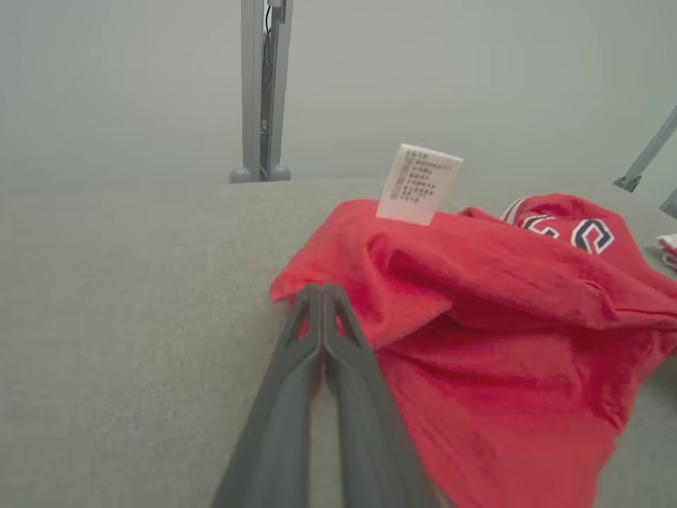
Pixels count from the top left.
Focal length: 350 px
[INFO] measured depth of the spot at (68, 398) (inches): 6.4
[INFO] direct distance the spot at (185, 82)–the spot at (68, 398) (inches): 19.7
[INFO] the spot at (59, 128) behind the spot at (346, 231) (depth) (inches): 14.4
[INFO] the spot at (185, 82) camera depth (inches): 20.6
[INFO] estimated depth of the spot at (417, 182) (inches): 5.8
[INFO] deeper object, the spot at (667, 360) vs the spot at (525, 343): spot at (667, 360)
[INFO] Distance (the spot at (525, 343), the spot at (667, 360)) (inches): 6.0
